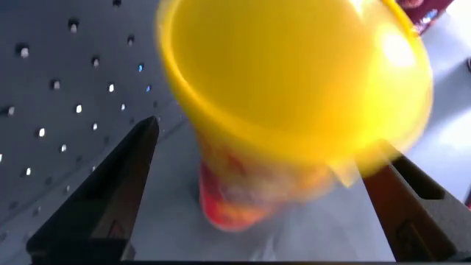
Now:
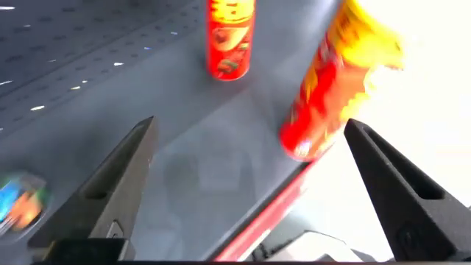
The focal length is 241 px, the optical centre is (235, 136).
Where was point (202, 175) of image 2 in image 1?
out of view
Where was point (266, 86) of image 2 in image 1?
[290, 235]
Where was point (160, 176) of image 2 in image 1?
out of view
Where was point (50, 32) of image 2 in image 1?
out of view
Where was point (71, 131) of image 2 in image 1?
out of view
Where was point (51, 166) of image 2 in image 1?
out of view
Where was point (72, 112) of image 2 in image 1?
out of view
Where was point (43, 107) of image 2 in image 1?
out of view
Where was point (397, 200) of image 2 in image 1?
on the gripper
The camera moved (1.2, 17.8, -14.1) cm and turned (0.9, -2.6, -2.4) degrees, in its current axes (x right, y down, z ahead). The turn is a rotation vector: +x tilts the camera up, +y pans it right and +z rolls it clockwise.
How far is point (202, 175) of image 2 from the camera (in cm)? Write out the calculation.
Match in image 1: out of view, so can't triangulate
Estimated depth ≈ 30.0 cm
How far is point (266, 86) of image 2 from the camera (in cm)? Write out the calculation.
Match in image 1: (290, 235)
Lens distortion: small
Without the rotation = (290, 235) rotated by (-0.9, 2.6, 2.4) degrees = (298, 243)
Disparity in y = 243 − 86 = 157 px
Pixels from centre = 243 − 136 = 107 px
Depth = (focal length × move down − pixels from centre × move ahead) ÷ disparity = (241 × 17.8 − 107 × (-14.1)) ÷ 157 = (4289.8 − (-1508.7)) ÷ 157 = 5798.5 ÷ 157 = 36.9 cm
